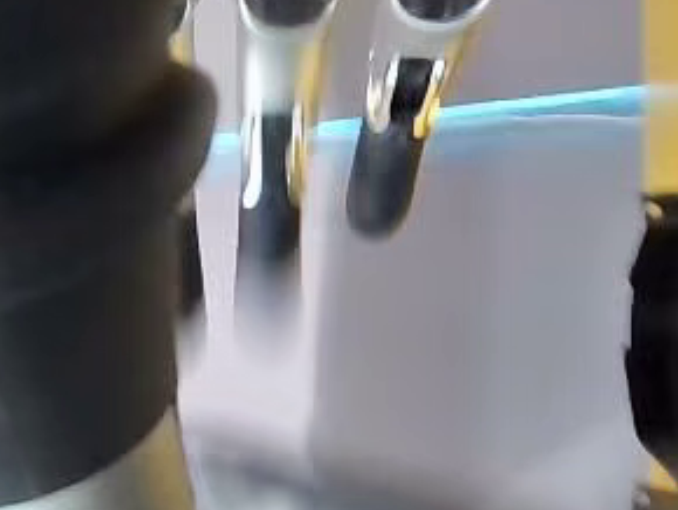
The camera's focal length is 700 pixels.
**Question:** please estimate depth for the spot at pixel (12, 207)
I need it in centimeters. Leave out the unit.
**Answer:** 5.9

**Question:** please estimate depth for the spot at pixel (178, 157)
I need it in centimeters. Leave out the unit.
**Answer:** 6.9

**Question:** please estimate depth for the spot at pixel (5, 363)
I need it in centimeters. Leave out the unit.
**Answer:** 6.5

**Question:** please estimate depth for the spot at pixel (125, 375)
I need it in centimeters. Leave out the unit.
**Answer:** 7.6

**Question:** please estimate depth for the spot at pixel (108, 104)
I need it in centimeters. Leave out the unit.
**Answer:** 6.1

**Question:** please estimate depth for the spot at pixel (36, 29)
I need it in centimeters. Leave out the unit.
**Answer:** 5.2

